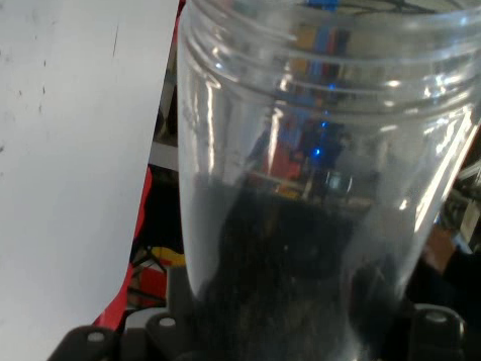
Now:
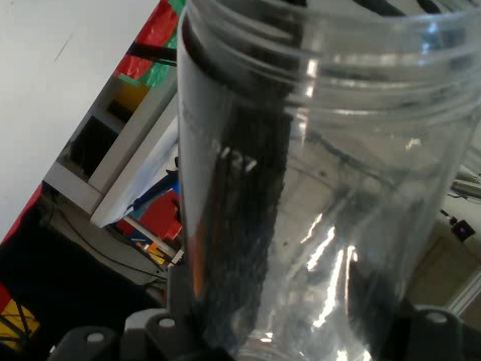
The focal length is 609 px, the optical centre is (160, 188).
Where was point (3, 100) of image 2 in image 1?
[83, 111]
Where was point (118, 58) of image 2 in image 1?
[171, 27]
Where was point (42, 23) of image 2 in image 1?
[88, 28]
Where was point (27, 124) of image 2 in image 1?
[113, 123]
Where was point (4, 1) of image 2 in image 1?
[46, 25]
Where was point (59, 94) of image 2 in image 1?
[129, 84]
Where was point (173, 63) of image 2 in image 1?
hidden
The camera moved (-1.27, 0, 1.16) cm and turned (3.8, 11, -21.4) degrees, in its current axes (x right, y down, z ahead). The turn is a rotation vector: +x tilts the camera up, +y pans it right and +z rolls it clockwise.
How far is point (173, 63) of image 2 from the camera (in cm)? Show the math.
Same point in image 1: hidden, so can't triangulate
Depth ~ 79.7 cm
